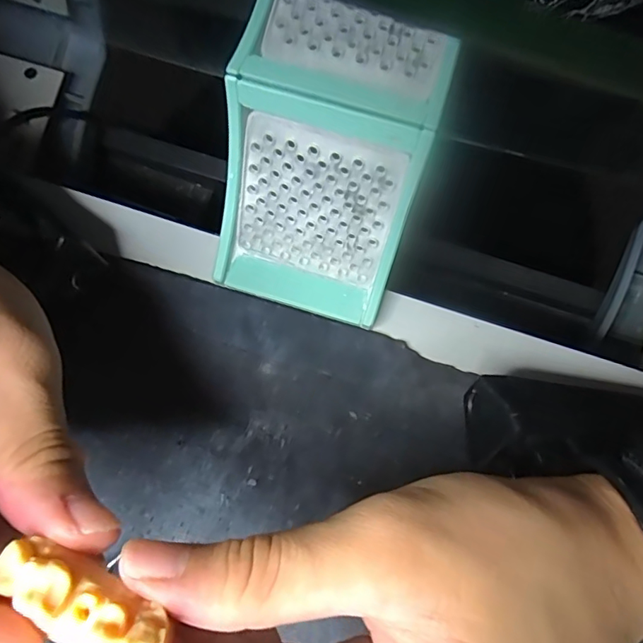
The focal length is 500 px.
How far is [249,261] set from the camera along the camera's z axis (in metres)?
0.226

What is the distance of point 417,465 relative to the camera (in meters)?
0.212

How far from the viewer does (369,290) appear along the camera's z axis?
0.221 meters

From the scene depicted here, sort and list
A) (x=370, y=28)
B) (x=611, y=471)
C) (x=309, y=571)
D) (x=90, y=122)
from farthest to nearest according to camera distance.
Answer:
(x=90, y=122) → (x=370, y=28) → (x=611, y=471) → (x=309, y=571)

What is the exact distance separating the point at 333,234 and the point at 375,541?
132mm

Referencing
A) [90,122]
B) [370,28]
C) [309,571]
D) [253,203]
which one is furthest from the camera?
[90,122]

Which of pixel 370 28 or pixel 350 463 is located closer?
pixel 370 28

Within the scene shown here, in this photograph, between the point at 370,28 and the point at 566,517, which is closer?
the point at 566,517

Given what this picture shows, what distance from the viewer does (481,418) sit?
19.0 cm

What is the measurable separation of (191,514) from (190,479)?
14 mm

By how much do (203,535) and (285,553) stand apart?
0.113 m

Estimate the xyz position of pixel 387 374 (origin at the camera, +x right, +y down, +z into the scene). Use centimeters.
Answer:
(2.9, 2.3, 22.1)

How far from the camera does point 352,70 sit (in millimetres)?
179

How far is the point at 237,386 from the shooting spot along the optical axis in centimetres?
22.1

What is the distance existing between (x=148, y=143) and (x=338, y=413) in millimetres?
243

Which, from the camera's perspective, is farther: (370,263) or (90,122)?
(90,122)

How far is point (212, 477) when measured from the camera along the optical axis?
8.40 inches

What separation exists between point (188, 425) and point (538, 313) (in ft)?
0.793

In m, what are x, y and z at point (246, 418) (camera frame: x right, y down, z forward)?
(-0.033, 0.042, 0.218)

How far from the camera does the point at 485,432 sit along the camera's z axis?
0.621ft

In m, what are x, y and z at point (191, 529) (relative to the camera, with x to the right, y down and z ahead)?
(-0.055, 0.088, 0.210)

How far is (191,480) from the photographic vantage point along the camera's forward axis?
0.700ft

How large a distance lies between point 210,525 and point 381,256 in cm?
13.4
